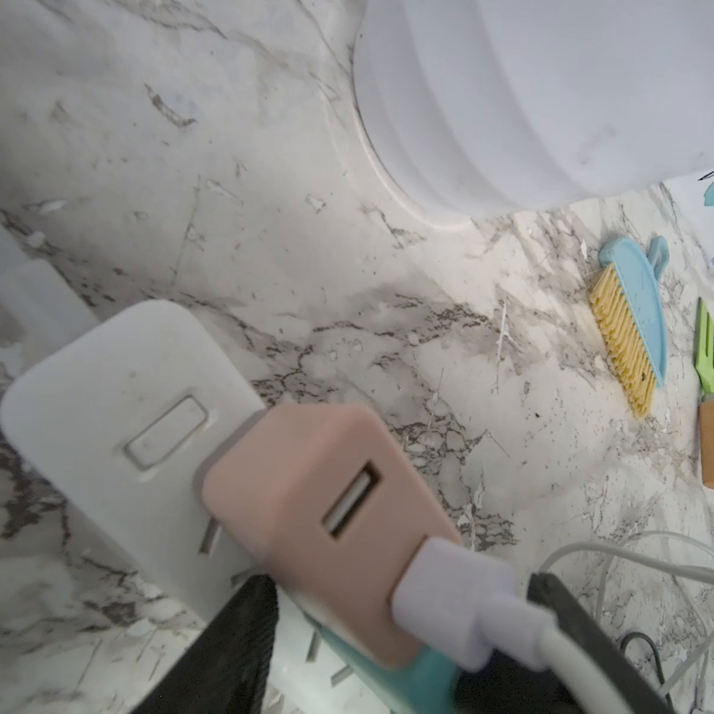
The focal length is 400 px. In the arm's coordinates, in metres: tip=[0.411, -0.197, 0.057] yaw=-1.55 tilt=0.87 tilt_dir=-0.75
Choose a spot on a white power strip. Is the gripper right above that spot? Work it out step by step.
White power strip: at (119, 415)
Going straight down, the gripper lands at: (393, 589)
Offset right in the picture ≈ -0.055 m
Offset up in the picture ≈ 0.039 m
Picture right, in the arm's axes = (cos(yaw), sin(yaw)) = (cos(-1.55), sin(-1.55)) = (0.021, -1.000)
Picture up, in the arm's axes = (-sin(yaw), cos(yaw)) = (1.000, 0.021)
Move = offset right × picture right + offset up × picture up = -0.055 × (0.021, -1.000) + 0.039 × (1.000, 0.021) = (0.038, 0.056) m
Goal = tip + move = (0.411, -0.197) + (0.038, 0.056) = (0.449, -0.141) m
Distance to move = √(0.038² + 0.056²) = 0.068 m
Lined up (within 0.02 m)? 0.068 ≥ 0.02, so no
